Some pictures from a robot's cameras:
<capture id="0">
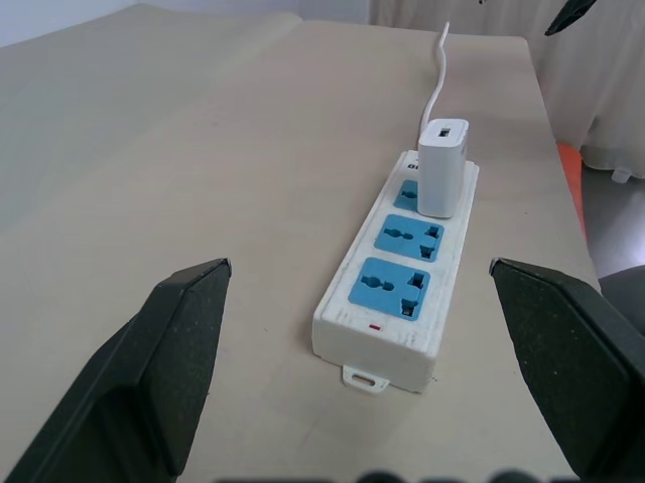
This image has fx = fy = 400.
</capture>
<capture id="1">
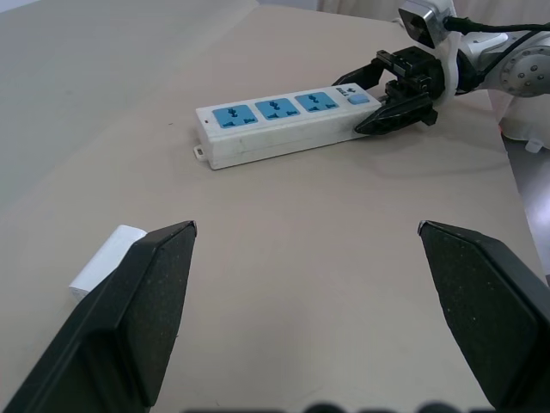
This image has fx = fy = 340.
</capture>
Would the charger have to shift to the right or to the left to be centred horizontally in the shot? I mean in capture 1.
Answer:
right
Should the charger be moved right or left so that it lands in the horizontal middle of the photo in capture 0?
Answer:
left
